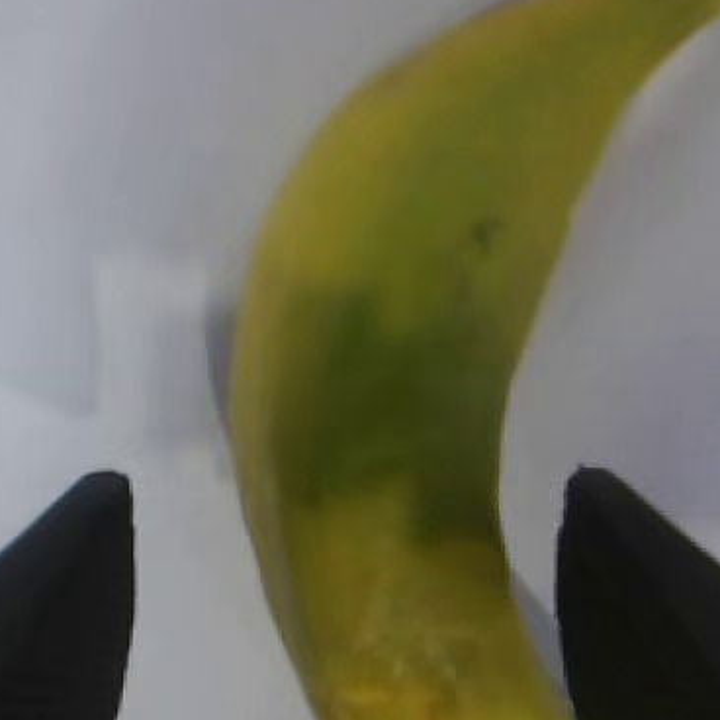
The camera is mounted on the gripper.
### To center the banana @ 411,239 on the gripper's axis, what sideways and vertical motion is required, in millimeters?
right by 7; up by 37

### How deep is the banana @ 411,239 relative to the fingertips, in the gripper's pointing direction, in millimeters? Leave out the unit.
7

